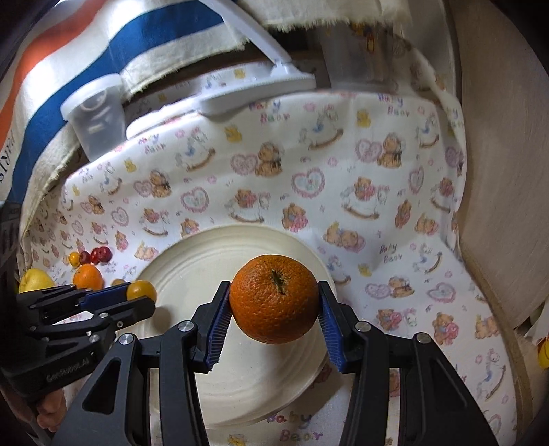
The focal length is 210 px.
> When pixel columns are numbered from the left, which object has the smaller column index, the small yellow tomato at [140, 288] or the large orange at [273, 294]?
the small yellow tomato
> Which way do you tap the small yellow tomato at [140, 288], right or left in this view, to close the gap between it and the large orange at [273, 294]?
right
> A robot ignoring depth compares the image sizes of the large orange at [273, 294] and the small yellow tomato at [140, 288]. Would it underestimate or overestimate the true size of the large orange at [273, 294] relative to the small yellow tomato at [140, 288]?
overestimate
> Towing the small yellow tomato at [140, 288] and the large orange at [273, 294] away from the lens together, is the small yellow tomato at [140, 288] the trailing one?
no
